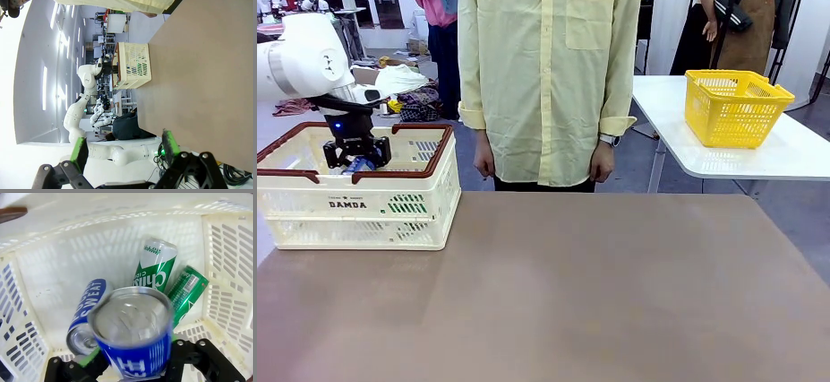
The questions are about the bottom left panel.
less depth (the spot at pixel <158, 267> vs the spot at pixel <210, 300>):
The spot at pixel <158, 267>
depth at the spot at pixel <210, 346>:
86 mm
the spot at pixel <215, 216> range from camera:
186 mm
